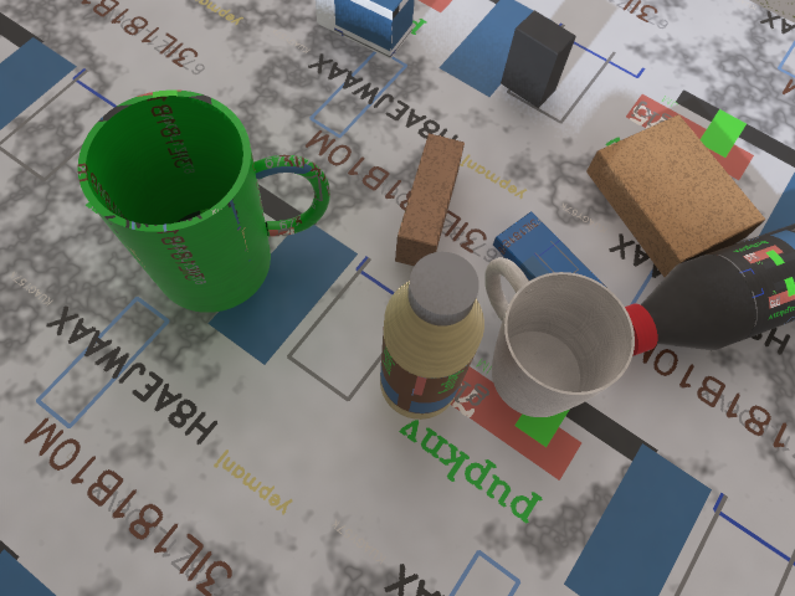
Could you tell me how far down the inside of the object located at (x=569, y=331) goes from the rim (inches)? 2.9
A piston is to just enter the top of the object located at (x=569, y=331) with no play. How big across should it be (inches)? 2.7
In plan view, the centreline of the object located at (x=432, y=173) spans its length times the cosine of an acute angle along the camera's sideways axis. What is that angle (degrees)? 75
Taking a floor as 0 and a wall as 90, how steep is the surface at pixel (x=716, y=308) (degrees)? 33
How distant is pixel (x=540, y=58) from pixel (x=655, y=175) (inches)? 4.5
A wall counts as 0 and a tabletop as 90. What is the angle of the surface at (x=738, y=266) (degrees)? 72
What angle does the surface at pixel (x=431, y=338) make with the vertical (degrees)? 22
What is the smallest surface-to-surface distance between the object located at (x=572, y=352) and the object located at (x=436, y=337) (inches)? 0.6
